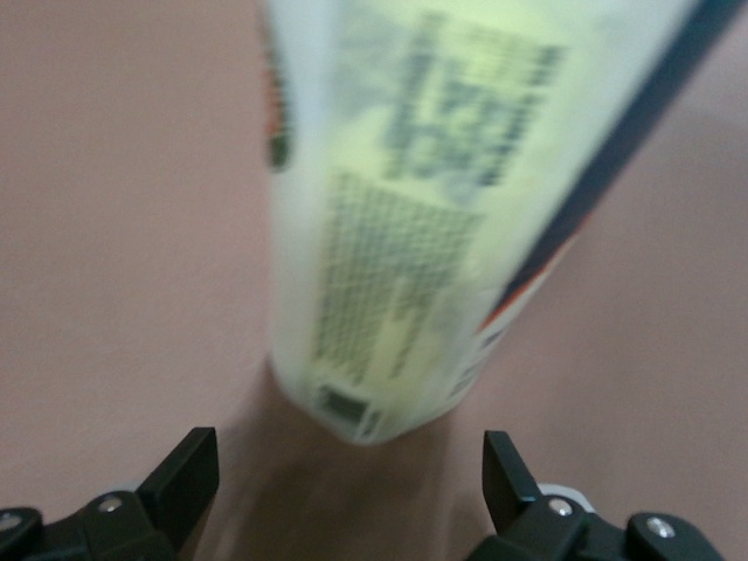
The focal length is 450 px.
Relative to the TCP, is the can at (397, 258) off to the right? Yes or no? yes
